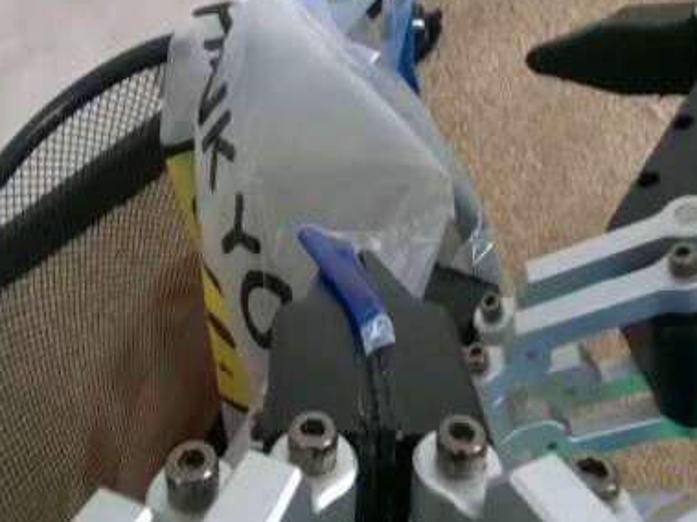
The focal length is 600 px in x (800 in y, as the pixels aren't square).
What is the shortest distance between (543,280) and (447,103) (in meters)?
0.410

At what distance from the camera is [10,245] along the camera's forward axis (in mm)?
510

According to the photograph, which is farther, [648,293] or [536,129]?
[536,129]

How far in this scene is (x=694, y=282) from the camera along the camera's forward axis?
5.25 inches

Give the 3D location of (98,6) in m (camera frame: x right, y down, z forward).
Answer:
(-0.187, -0.142, 0.435)

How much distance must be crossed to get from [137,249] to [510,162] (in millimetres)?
334

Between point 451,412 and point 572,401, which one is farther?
point 572,401

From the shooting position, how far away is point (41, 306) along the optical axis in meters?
0.526

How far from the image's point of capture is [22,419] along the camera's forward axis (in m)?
0.489

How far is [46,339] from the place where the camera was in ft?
1.683

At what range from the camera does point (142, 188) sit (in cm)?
55.0

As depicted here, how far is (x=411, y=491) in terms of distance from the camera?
97 mm

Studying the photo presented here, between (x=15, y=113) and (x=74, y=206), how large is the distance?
0.306ft

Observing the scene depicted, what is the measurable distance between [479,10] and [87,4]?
0.350 meters

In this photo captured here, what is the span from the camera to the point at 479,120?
1.772 ft

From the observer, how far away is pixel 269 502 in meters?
0.074

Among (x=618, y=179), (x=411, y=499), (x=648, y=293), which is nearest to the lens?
(x=411, y=499)

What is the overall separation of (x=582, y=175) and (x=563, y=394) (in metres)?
0.384

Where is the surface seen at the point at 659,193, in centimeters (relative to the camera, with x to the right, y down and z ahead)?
(8.0, -1.3, 16.1)

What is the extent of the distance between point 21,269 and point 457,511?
21.57 inches

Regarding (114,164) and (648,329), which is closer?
(648,329)

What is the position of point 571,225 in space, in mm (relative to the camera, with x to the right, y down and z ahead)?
(177, -21, 495)

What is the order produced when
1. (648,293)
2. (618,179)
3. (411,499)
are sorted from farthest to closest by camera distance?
(618,179) > (648,293) > (411,499)
